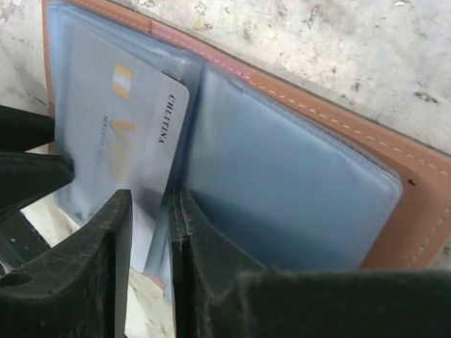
> how far forward along the approach axis is the thin credit card relative to the finger tips
Use meters. Digits only.
0.023
> Does reaching the thin credit card mean moving the hand left or right?
left
